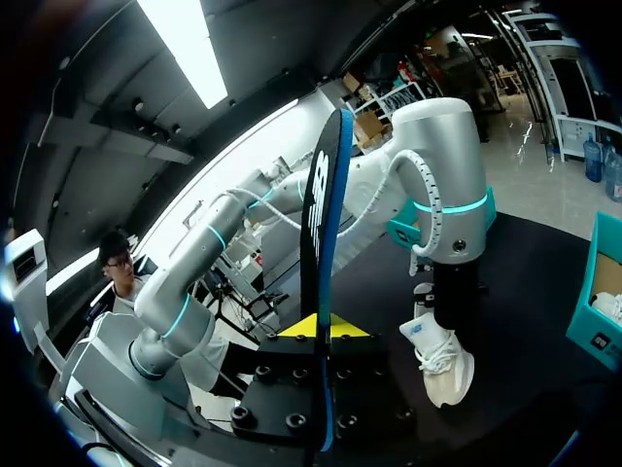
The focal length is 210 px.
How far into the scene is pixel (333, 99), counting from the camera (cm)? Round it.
419 cm

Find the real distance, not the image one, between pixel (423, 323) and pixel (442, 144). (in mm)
275 mm

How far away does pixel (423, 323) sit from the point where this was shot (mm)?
294 mm

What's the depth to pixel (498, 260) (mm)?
457 mm

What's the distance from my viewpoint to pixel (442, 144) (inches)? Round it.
6 in

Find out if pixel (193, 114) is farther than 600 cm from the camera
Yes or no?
no

